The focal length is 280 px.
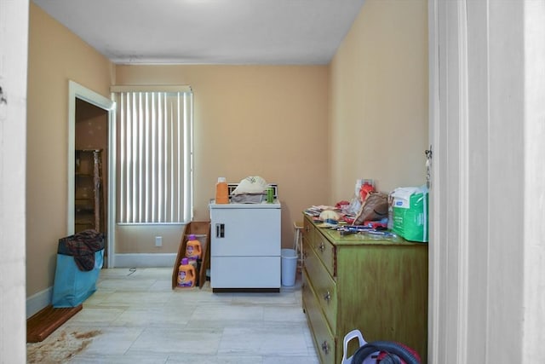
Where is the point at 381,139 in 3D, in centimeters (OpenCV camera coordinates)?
(75, -29, 195)

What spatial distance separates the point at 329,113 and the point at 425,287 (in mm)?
2742

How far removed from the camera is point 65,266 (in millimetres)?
2520

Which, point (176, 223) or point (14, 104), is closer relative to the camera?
point (14, 104)

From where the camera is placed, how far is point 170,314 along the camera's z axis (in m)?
2.41

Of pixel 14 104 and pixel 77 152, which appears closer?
pixel 14 104

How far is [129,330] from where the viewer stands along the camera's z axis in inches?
84.6

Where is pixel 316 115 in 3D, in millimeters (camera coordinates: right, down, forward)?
(569, -862, 3660)

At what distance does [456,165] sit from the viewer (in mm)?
703

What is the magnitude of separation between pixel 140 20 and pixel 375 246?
9.34 feet

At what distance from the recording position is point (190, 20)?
8.63ft

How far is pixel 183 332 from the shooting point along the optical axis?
2115 mm

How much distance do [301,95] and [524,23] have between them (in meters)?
3.26

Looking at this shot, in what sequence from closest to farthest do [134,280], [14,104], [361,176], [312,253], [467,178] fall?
[14,104] → [467,178] → [312,253] → [361,176] → [134,280]

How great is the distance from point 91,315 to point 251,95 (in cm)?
285

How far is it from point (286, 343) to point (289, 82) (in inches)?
116

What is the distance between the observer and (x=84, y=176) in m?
3.64

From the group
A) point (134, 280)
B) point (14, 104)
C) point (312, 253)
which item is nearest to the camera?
point (14, 104)

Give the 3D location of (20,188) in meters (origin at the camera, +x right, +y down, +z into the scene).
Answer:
(-0.45, 0.01, 0.50)

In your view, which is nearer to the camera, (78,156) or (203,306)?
(203,306)

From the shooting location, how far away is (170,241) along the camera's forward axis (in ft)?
12.0

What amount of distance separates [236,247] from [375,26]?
2.21m

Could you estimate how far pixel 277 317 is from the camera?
233 cm
